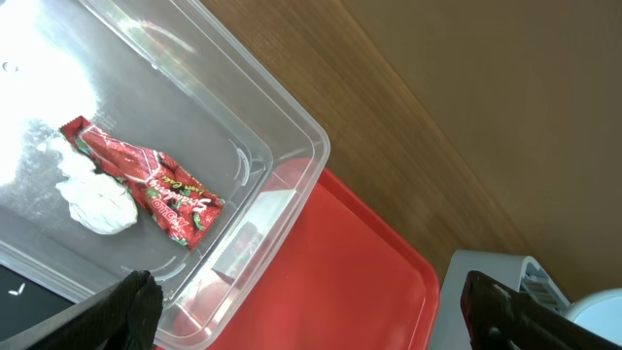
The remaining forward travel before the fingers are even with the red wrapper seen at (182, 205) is 0.16 meters.
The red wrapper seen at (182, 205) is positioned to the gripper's left.
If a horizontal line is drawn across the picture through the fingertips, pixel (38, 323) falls below it.
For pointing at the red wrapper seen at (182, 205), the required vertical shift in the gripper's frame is down.
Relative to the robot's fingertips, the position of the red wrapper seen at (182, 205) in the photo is higher.
